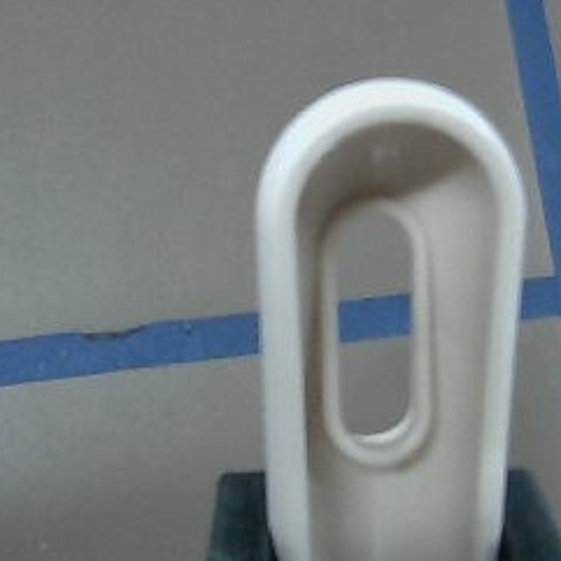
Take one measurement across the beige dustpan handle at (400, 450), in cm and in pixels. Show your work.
Real size ~ 3.2 cm
Opposite edges: (266, 450), (503, 450)
Size in the image = 503 - 266 = 237 px
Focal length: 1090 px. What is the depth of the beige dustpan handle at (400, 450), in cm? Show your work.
Depth = focal length * real size / size in the image = 1090 * 3.2 / 237 = 14.7 cm
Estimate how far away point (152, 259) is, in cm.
25.2
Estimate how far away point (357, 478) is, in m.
0.15
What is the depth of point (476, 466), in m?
0.15
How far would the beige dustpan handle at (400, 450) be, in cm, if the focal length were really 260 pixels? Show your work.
Depth = focal length * real size / size in the image = 260 * 3.2 / 237 = 3.5 cm
